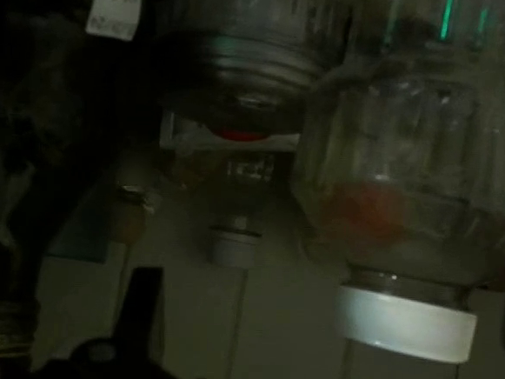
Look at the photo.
If this photo were rotated 90 degrees counterclockwise, would the white cap at 417,329 end up below or above the dark bottle at 8,91?
a: below
b: above
Answer: b
If you extend the line from the dark bottle at 8,91 through the white cap at 417,329 beyond the white cap at 417,329, does it keep heading right or left horizontally?
a: right
b: left
Answer: a
If the items were listed from top to bottom as they appear in the image, would the white cap at 417,329 come before the dark bottle at 8,91?
a: yes
b: no
Answer: b
If pixels are streamed from the bottom row upward, does the white cap at 417,329 arrive before the dark bottle at 8,91?
a: yes
b: no
Answer: a
